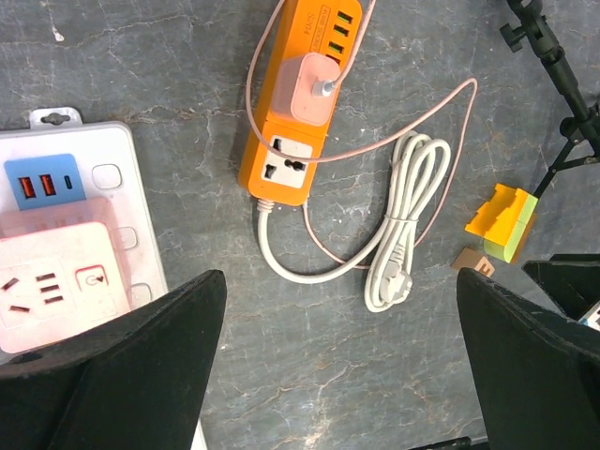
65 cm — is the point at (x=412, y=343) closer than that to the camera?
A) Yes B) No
A) Yes
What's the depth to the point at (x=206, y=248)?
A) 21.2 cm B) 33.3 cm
B) 33.3 cm
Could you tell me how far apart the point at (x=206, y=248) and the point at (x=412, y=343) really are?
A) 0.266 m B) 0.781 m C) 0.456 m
A) 0.266 m
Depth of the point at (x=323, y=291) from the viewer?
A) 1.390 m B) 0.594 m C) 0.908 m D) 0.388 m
D) 0.388 m
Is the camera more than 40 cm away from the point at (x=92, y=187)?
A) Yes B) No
B) No
